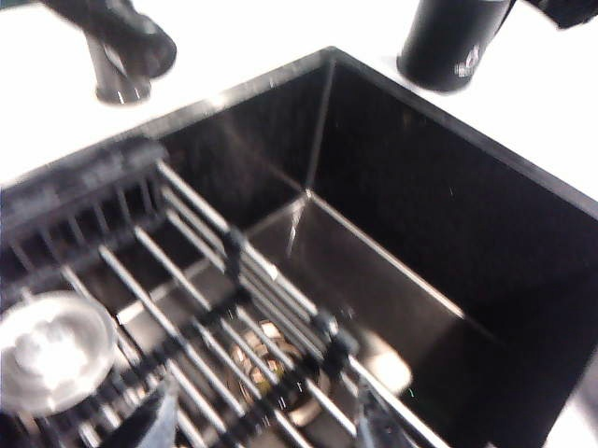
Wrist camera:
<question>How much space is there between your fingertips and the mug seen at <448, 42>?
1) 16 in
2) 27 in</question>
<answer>1) 16 in</answer>
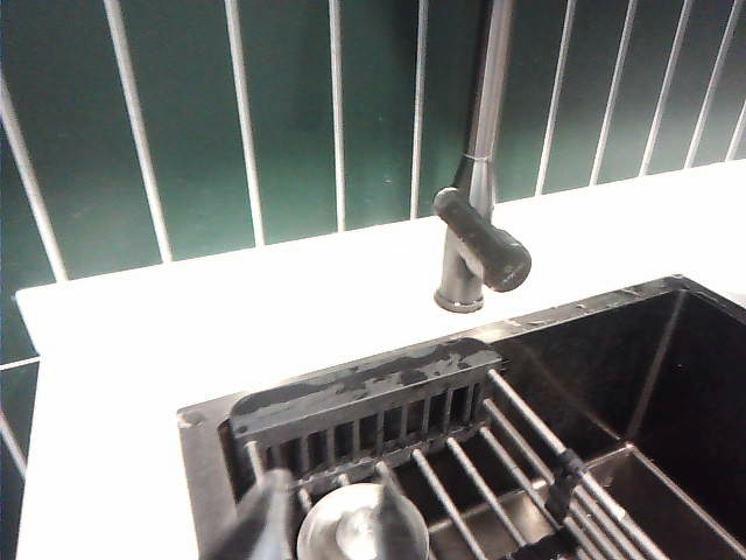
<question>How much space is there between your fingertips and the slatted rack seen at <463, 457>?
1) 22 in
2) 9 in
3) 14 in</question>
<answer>3) 14 in</answer>
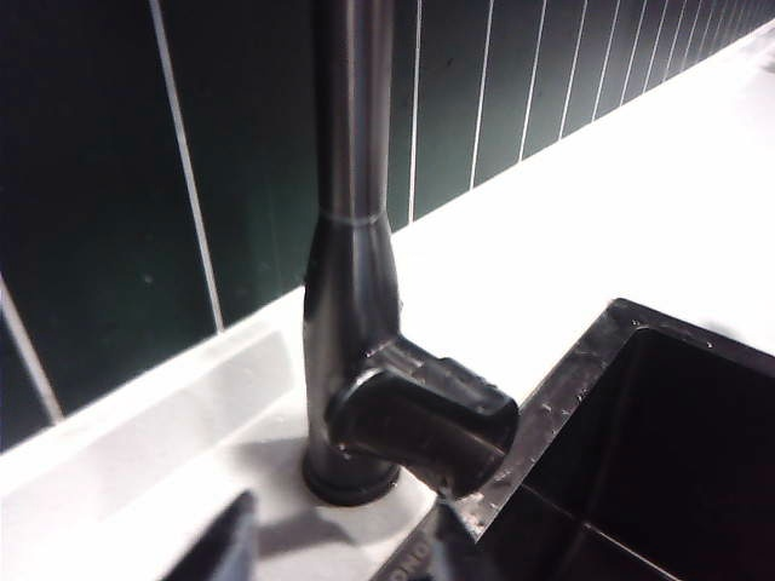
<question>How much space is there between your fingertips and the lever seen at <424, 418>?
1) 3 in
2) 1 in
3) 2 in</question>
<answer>3) 2 in</answer>
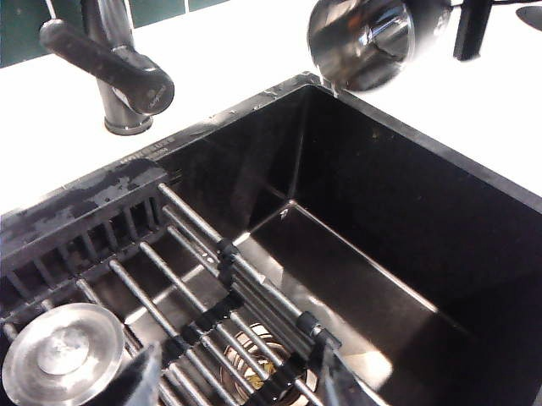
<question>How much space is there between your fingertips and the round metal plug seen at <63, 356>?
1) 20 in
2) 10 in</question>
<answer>2) 10 in</answer>
